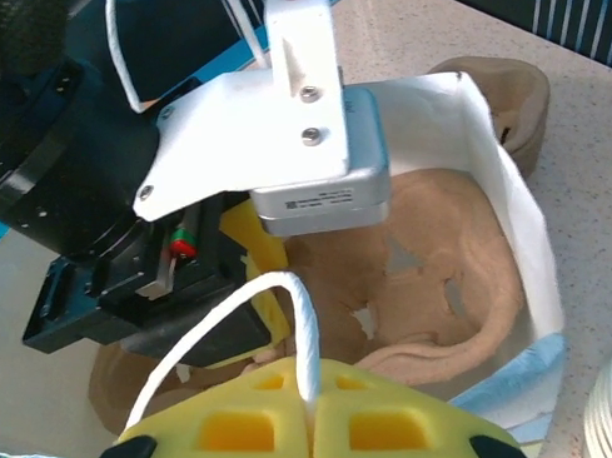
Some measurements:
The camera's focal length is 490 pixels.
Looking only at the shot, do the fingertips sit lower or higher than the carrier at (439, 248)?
lower
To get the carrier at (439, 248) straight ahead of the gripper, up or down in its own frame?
down
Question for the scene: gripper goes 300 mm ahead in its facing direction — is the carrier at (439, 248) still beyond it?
no
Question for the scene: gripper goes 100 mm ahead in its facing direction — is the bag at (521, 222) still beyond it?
no
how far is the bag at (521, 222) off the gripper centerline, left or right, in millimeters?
right: 72 mm
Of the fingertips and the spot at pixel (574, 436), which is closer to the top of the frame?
the fingertips
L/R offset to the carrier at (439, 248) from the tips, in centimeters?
right: 6.8 cm
